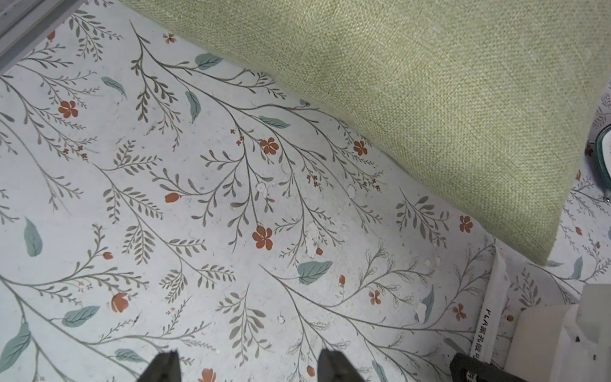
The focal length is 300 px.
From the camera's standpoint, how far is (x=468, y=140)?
202 millimetres

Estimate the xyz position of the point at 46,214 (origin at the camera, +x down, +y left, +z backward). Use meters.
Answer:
(0.016, 0.182, -0.184)

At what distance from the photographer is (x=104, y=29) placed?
22.7 cm

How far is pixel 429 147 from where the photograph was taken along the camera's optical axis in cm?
20.6

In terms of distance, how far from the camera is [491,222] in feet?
0.75

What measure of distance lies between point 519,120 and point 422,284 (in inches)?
5.65

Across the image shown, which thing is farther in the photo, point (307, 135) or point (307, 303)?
point (307, 135)

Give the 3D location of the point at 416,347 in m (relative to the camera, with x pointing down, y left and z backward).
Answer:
(0.122, -0.089, -0.265)

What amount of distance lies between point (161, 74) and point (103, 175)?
92 mm

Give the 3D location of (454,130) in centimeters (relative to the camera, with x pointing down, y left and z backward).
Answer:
(-3.4, -8.6, -19.7)

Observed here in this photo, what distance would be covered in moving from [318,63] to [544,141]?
0.14 metres

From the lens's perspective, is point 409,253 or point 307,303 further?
point 409,253

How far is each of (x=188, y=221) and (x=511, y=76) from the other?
21.9cm

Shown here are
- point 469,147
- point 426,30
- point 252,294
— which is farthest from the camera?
point 252,294

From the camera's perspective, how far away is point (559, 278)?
0.34 m

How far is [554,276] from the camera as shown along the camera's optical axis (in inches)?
13.20

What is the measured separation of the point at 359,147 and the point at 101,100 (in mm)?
222

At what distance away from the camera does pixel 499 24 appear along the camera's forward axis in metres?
0.17

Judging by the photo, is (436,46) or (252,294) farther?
(252,294)

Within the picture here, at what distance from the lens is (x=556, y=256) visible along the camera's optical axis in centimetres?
34.2

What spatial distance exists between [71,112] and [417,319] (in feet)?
1.05

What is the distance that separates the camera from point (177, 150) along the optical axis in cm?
22.8

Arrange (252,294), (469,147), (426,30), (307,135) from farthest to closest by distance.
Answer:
(307,135) → (252,294) → (469,147) → (426,30)
